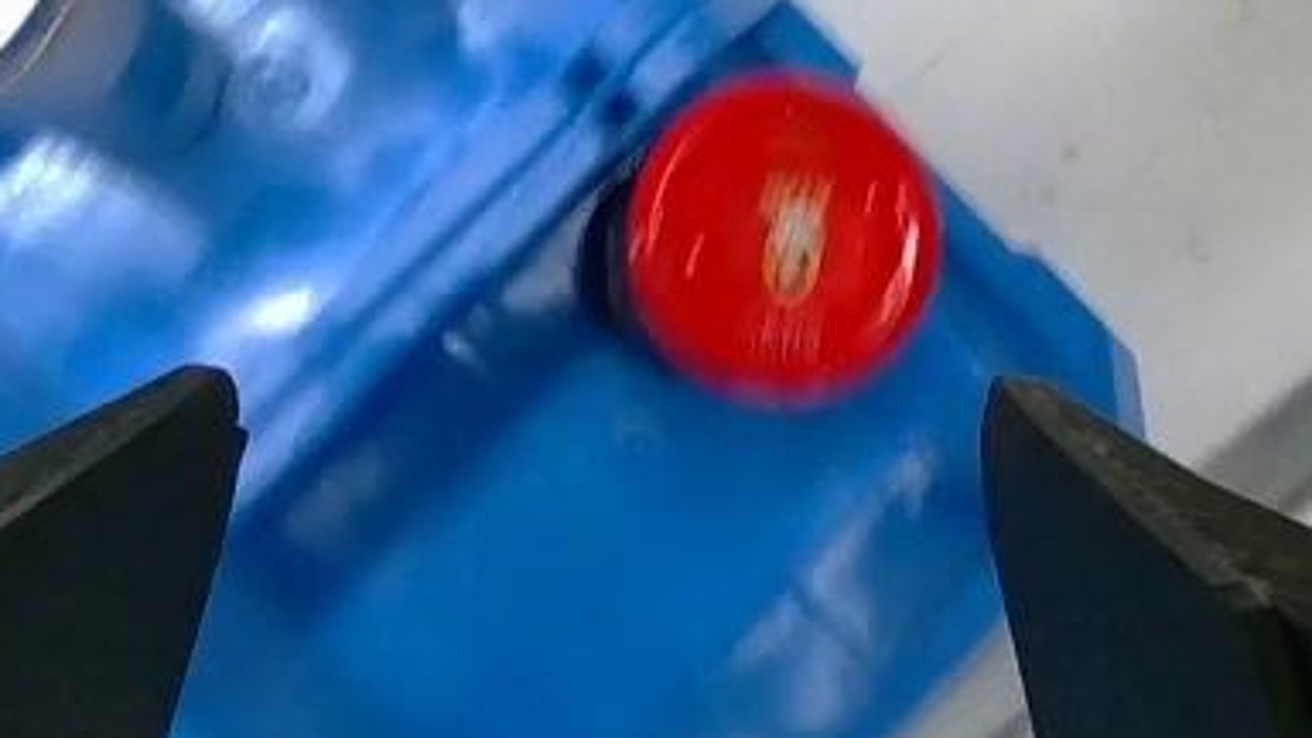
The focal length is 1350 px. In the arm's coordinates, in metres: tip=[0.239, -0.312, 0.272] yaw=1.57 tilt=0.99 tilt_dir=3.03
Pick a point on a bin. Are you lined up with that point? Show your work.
Bin: at (507, 719)
Where the gripper would land, going straight down: (495, 384)
Gap right in the image ~ 0.005 m
Gap up in the image ~ -0.098 m
Image right, in the arm's axes = (cos(yaw), sin(yaw)) = (cos(1.57), sin(1.57)) = (0.001, 1.000)
Image up, in the arm's axes = (-sin(yaw), cos(yaw)) = (-1.000, 0.001)
Move = gap right * image right + gap up * image up = 0.005 * (0.001, 1.000) + (-0.098) * (-1.000, 0.001) = (0.098, 0.005) m
Target = tip + move = (0.239, -0.312) + (0.098, 0.005) = (0.337, -0.307) m
Length of the move = sqrt(0.098**2 + 0.005**2) = 0.098 m
Lined up (within 0.02 m)? 0.098 >= 0.02, so no
